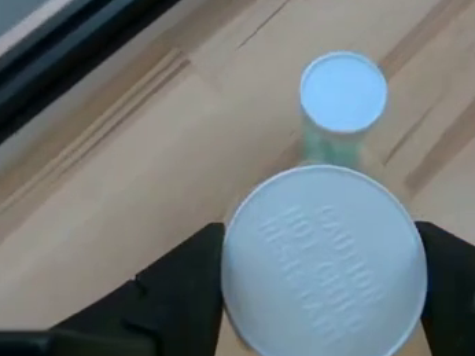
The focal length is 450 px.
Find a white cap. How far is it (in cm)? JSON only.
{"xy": [323, 265], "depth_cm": 9.2}
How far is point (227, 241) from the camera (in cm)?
9.5
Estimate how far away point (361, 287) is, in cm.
9.1
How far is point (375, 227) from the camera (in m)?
0.094
